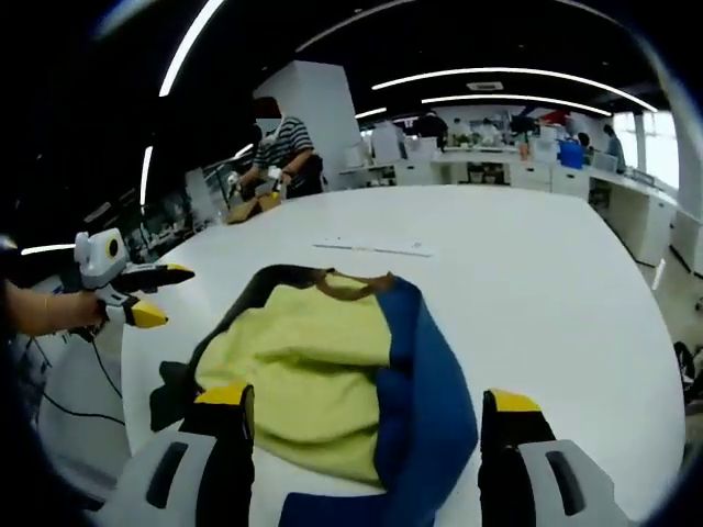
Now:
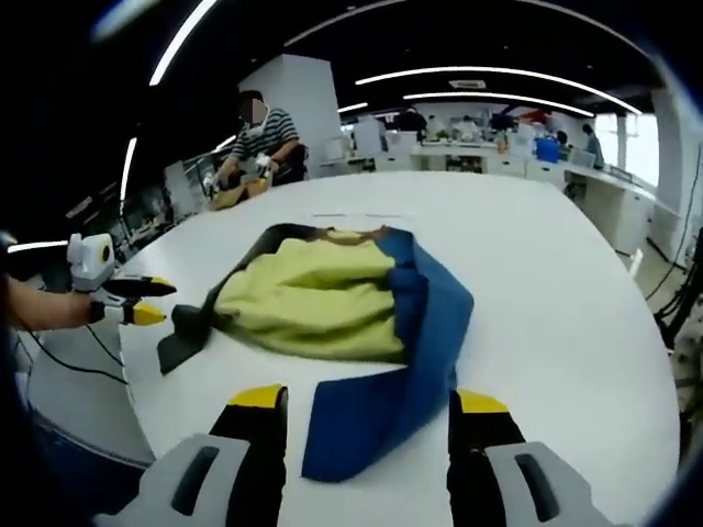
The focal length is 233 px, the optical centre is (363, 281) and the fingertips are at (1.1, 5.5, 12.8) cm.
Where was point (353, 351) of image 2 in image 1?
[329, 469]
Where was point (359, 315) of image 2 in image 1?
[336, 431]
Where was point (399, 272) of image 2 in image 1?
[388, 375]
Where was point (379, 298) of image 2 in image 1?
[364, 404]
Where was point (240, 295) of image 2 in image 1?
[216, 370]
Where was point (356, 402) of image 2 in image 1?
[332, 518]
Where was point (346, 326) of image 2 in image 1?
[321, 442]
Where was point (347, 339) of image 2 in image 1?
[324, 453]
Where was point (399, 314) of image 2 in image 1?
[381, 438]
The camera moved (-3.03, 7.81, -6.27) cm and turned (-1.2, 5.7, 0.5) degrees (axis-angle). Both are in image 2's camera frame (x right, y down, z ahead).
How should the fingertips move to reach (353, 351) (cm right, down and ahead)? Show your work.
In image 1: (329, 469)
Lens distortion: too large to triangulate
Depth ≈ 19.8 cm
Right of the camera ≈ -0.9 cm
Down from the camera ≈ 6.2 cm
Offset = (right, down, depth) − fingertips = (-0.9, 6.2, 19.8) − (1.1, 5.5, 12.8) = (-2.0, 0.7, 7.0) cm
Between the fingers? no
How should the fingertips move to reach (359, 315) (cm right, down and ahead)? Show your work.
In image 1: (336, 431)
Lens distortion: too large to triangulate
Depth ≈ 21.1 cm
Right of the camera = (x − centre x) × depth / focal length = (359 − 363) × 21.1 / 233 = -0.4 cm
Down from the camera = (y − centre y) × depth / focal length = (315 − 281) × 21.1 / 233 = 3.1 cm
Offset = (right, down, depth) − fingertips = (-0.4, 3.1, 21.1) − (1.1, 5.5, 12.8) = (-1.5, -2.4, 8.3) cm
Between the fingers? no
